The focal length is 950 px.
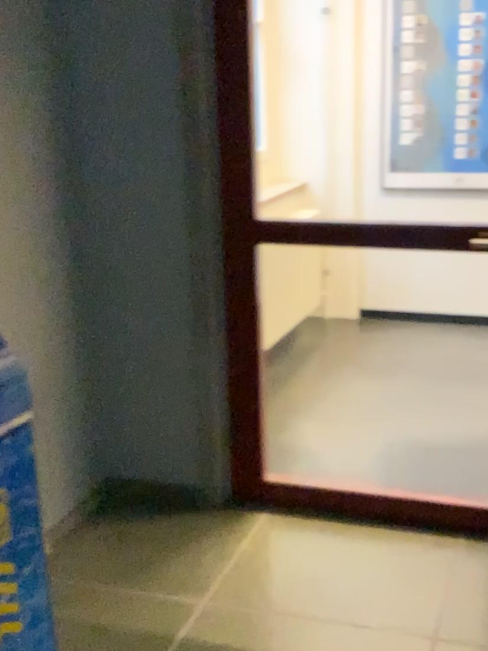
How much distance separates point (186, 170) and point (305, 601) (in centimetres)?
151

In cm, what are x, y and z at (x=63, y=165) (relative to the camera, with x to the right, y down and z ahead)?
(-62, -54, 328)

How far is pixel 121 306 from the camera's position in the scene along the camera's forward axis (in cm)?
353

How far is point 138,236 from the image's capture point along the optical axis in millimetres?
3442

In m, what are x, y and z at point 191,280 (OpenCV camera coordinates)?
(-0.19, -0.16, 3.41)

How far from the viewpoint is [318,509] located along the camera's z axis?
348 centimetres

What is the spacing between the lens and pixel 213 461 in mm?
3556

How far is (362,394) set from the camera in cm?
483

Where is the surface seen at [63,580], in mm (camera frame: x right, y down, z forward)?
(-591, 835, 3107)

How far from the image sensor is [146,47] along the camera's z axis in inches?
128

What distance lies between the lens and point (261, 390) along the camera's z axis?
4726 mm

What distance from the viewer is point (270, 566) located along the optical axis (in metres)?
3.16

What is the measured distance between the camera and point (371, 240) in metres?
3.31
